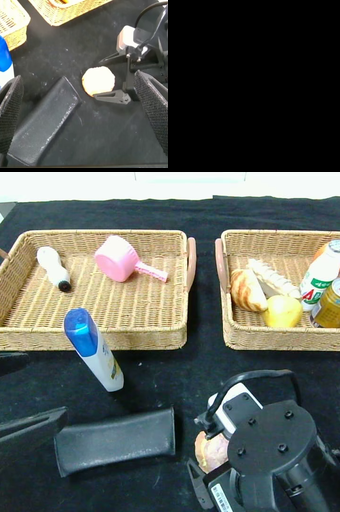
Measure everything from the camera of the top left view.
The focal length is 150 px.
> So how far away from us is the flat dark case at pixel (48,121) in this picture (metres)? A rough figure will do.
around 0.28 metres
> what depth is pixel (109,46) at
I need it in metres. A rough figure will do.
around 0.47 metres
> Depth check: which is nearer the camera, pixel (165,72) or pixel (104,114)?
pixel (165,72)
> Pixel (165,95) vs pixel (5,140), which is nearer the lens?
pixel (5,140)
